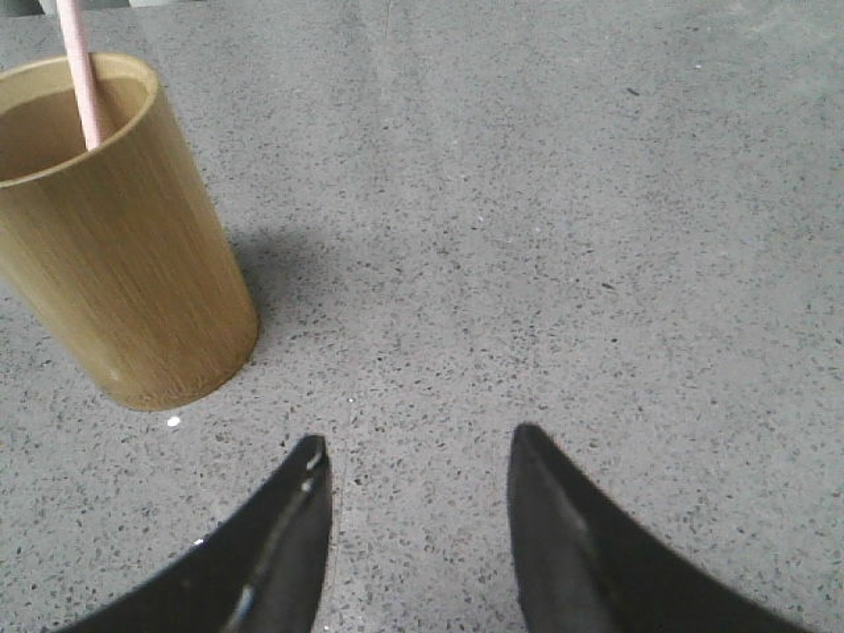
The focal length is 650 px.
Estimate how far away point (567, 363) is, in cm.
29.1
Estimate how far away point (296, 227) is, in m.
0.367
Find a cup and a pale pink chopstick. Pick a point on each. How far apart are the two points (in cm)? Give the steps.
Cup: pixel (115, 251), depth ≈ 22.4 cm
Pale pink chopstick: pixel (81, 49), depth ≈ 23.9 cm
Difference in the image plane ≈ 7.7 cm
Depth difference = 23.9 - 22.4 = 1.5 cm
Total distance = √(difference in the image plane² + depth difference²) = √(7.7² + 1.5²) = 7.8 cm
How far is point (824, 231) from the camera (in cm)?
33.0
